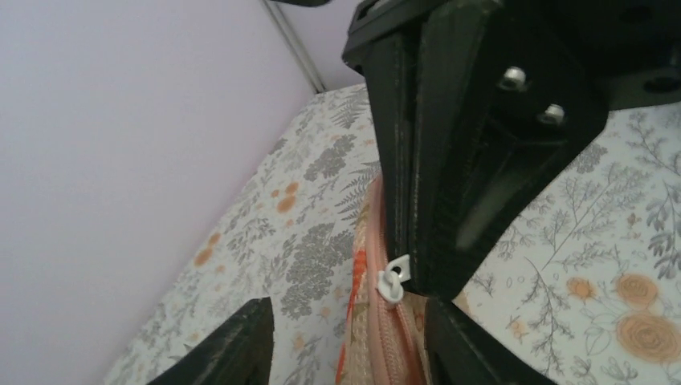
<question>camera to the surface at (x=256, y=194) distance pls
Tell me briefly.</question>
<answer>About 694 mm from the camera.</answer>
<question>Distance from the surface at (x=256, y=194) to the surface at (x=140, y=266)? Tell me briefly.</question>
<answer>Estimated: 237 mm.</answer>
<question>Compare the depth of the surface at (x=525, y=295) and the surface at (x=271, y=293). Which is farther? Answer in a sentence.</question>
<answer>That would be the surface at (x=271, y=293).</answer>
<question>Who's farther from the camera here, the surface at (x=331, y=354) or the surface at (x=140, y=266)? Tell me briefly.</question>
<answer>Farther: the surface at (x=140, y=266)</answer>
